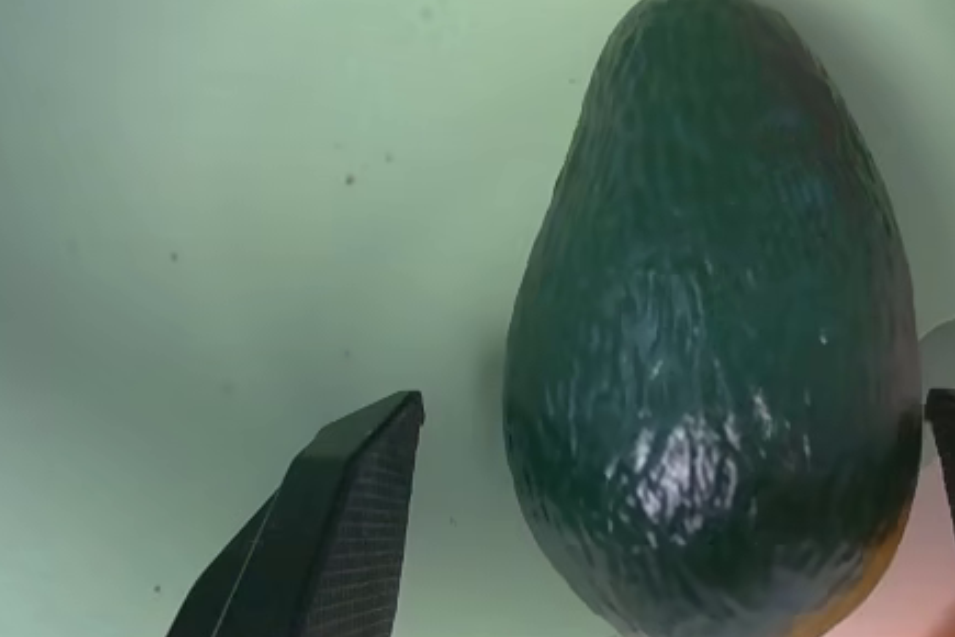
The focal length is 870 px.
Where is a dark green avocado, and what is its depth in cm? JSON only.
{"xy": [710, 392], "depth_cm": 10.0}
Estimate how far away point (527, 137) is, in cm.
14.8
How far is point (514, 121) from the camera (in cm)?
14.7
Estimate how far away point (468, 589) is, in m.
0.167
